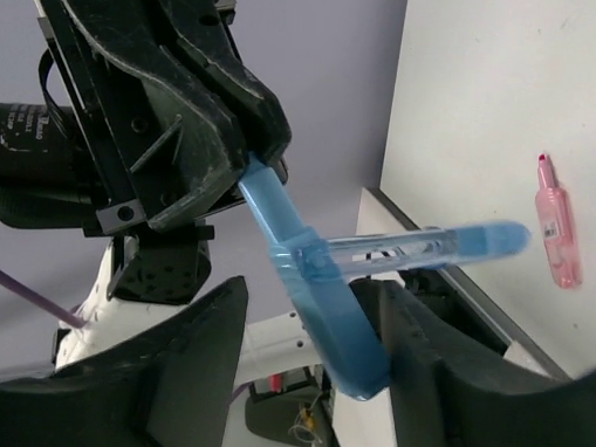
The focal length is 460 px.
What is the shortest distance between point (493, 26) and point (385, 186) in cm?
30.6

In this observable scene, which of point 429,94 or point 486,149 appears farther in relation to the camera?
point 429,94

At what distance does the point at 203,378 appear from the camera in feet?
0.323

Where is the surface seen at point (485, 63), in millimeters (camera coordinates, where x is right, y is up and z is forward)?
(194, 166, 465)

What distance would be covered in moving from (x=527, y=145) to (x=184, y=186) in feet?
1.161

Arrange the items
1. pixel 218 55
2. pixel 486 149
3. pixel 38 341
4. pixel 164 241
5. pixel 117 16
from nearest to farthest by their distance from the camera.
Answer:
1. pixel 218 55
2. pixel 117 16
3. pixel 164 241
4. pixel 486 149
5. pixel 38 341

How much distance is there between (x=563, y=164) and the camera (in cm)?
37.3

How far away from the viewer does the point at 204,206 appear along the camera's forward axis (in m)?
0.154

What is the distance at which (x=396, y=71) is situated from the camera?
0.701m

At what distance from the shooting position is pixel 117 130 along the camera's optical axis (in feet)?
0.580

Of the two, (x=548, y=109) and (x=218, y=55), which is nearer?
(x=218, y=55)

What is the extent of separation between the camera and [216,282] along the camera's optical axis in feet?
2.613

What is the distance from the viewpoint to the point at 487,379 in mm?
68

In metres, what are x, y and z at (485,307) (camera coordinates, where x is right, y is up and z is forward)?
(0.205, -0.091, 0.488)

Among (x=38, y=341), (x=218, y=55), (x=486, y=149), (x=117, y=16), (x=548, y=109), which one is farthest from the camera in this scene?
(x=38, y=341)

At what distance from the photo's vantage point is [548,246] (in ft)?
1.247

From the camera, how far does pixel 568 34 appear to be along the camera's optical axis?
36.0 centimetres

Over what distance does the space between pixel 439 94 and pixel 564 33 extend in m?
0.192

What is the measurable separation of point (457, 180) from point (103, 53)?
0.448m

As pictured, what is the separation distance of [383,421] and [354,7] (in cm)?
66.2

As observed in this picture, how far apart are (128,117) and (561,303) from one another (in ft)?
1.232

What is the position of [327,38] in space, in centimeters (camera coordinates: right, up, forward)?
(4.2, 26.5, 65.7)
